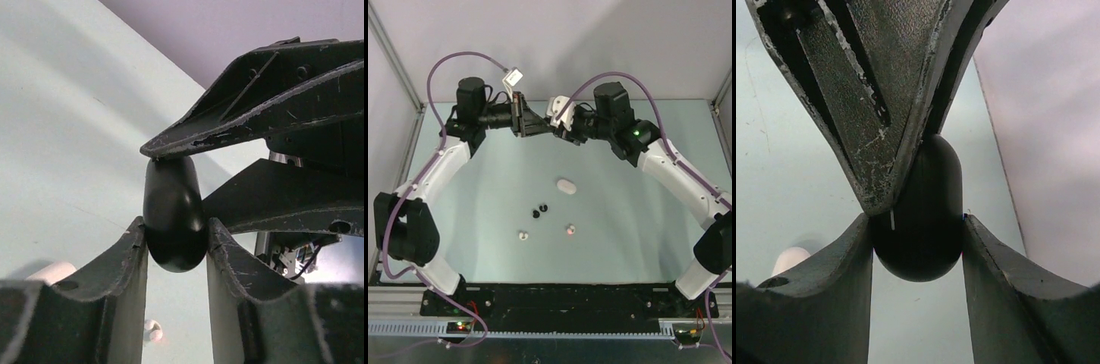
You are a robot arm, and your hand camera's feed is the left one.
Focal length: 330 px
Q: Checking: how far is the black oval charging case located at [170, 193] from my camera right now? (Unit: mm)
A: 128
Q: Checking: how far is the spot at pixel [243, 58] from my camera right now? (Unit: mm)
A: 168
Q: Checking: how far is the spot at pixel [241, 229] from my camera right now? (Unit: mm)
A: 156
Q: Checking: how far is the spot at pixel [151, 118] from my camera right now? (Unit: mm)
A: 620
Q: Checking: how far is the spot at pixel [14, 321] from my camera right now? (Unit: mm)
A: 33
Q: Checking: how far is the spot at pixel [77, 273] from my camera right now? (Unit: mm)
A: 85
